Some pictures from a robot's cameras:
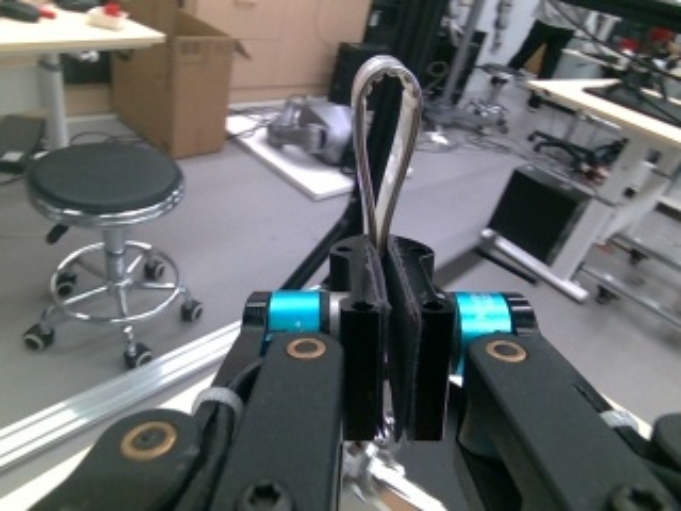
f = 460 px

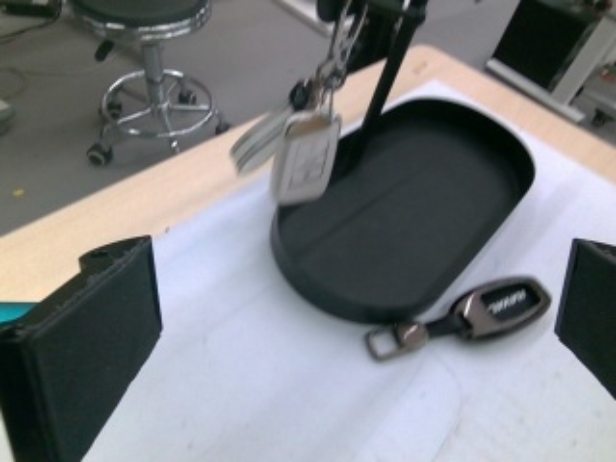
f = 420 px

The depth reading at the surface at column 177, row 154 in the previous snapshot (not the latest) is 206 centimeters.
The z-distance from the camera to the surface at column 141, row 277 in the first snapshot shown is 132 centimeters.
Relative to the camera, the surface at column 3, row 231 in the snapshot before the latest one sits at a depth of 142 centimeters.
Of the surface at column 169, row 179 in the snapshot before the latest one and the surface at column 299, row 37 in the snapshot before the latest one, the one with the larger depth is the surface at column 299, row 37 in the snapshot before the latest one.
